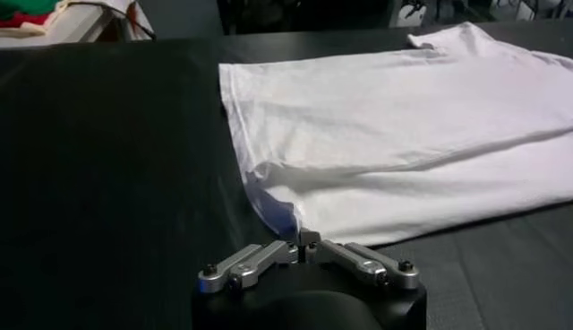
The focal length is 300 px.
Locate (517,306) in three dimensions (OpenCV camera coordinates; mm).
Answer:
(160, 97, 202)

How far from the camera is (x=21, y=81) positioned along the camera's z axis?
0.398 metres

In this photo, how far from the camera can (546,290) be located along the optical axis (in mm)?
210

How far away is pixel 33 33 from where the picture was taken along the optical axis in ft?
1.715

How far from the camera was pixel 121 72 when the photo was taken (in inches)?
16.51

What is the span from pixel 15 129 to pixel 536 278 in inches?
20.53

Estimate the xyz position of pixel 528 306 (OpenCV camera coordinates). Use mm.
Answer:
(168, 97, 202)

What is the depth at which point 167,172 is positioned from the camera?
0.290m

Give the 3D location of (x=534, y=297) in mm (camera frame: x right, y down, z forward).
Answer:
(176, 93, 207)

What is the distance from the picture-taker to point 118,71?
419 mm

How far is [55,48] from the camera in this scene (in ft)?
1.526

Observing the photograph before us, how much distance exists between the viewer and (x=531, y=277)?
21.6 cm

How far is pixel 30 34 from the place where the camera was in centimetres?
52.3
